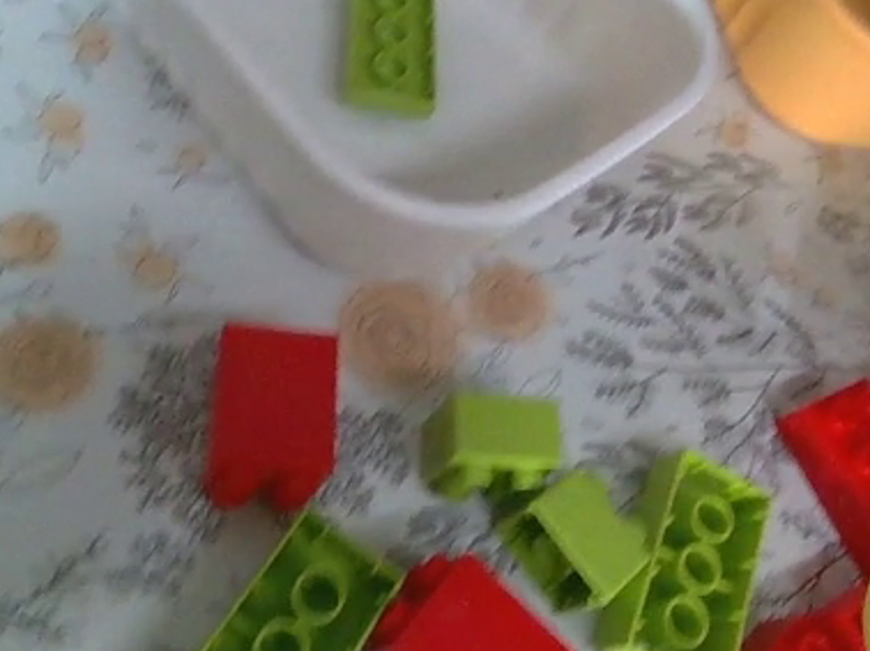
Question: If the camera pans right, will the lime green brick at 677,622 drift toward the middle of the frame?
Answer: yes

Question: Turn this photo upside down. Is the gripper then to the right or left of the lime green brick at 677,622?
Answer: right

